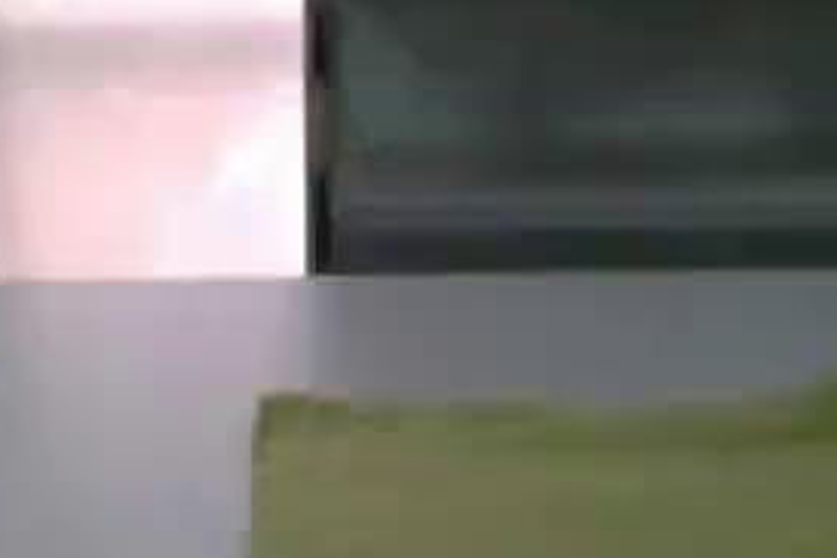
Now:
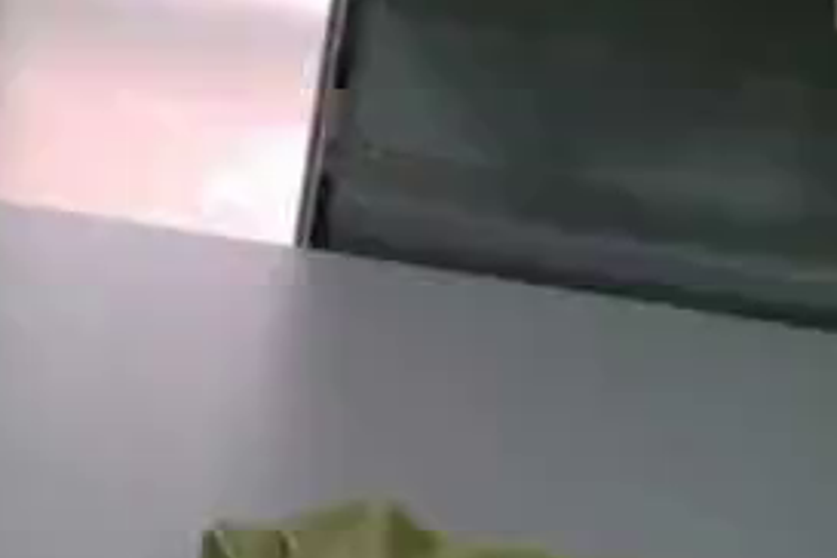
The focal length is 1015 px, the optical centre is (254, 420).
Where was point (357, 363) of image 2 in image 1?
[354, 385]
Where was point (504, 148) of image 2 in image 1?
[490, 118]
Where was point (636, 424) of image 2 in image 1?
[588, 401]
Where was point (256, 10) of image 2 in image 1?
[236, 27]
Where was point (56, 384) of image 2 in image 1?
[115, 450]
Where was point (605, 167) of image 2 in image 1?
[590, 118]
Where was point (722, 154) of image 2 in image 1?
[700, 87]
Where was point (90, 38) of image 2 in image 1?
[86, 80]
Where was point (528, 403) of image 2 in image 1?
[498, 397]
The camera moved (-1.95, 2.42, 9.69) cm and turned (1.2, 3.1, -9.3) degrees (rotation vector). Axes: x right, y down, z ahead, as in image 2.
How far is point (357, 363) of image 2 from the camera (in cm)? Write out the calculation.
Match in image 1: (354, 385)
Lens distortion: small
With the camera's turn undone = (354, 385) rotated by (-1.2, -3.1, 9.3) degrees = (302, 418)
Shift in x = 302 − 357 = -55 px
Pixels from centre = 302 − 254 = 48 px
Depth = (focal length × move right − pixels from centre × move ahead) / shift = (1015 × (-1.95) − 48 × 9.69) / (-55) = (-1979.25 − 465.12) / (-55) = -2444.37 / (-55) = 44.4 cm
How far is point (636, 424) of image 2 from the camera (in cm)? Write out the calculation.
Match in image 1: (588, 401)
Lens distortion: small
With the camera's turn undone = (588, 401) rotated by (-1.2, -3.1, 9.3) degrees = (525, 471)
Shift in x = 525 − 636 = -111 px
Pixels from centre = 525 − 254 = 271 px
Depth = (focal length × move right − pixels from centre × move ahead) / shift = (1015 × (-1.95) − 271 × 9.69) / (-111) = (-1979.25 − 2625.99) / (-111) = -4605.24 / (-111) = 41.5 cm
